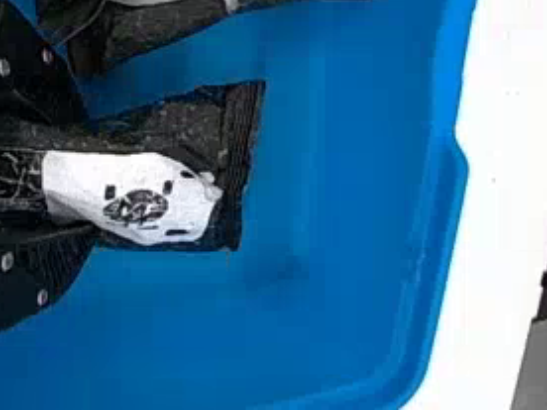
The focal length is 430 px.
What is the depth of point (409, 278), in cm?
18.4
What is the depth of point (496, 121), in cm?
26.6
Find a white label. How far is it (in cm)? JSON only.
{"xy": [133, 193], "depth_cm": 14.3}
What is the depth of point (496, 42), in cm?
25.1
